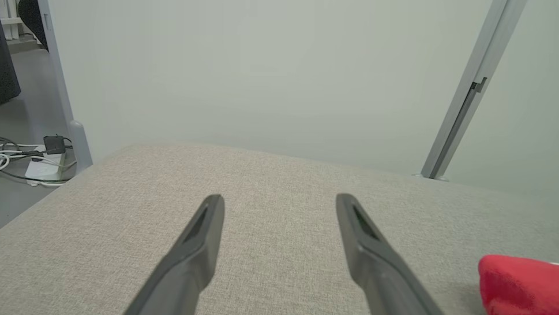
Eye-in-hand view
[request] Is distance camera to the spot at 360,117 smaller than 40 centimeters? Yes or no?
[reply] No
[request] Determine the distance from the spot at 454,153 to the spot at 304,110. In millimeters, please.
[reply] Approximately 406 millimeters
